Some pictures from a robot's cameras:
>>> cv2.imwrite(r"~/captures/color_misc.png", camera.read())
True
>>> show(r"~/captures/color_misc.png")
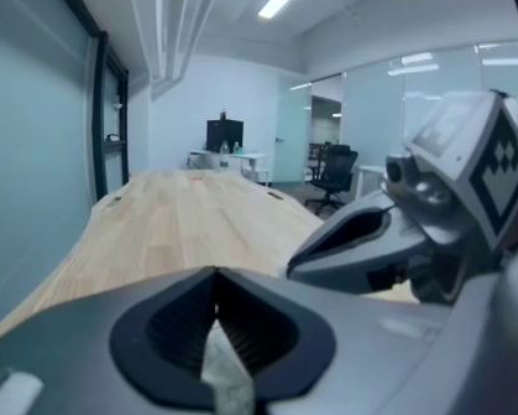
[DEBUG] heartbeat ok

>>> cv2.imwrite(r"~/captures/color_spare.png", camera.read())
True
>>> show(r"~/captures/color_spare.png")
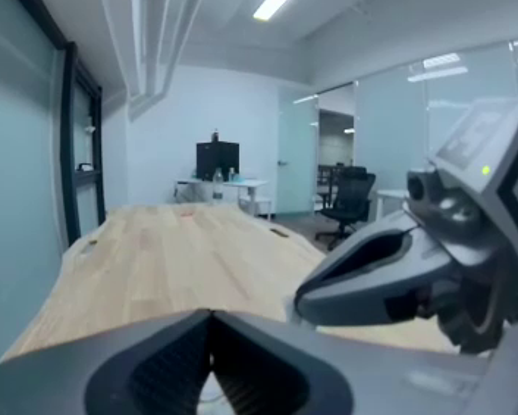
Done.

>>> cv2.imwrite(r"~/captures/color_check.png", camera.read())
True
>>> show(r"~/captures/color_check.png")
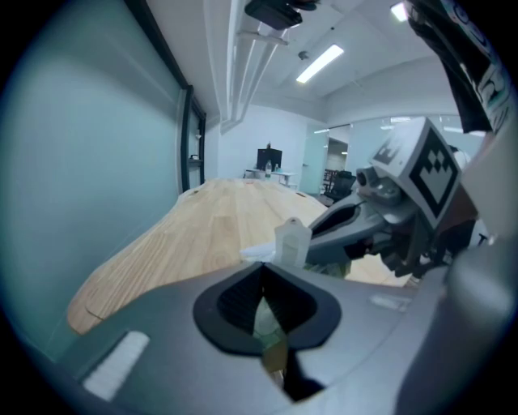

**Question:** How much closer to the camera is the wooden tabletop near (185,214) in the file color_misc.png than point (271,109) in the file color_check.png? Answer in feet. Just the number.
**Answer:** 7.5

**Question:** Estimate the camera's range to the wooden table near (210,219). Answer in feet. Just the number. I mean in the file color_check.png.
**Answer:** 1.2

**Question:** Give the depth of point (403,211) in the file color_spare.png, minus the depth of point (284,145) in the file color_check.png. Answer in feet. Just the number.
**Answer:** -10.1

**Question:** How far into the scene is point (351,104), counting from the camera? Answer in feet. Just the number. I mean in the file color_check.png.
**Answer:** 7.7

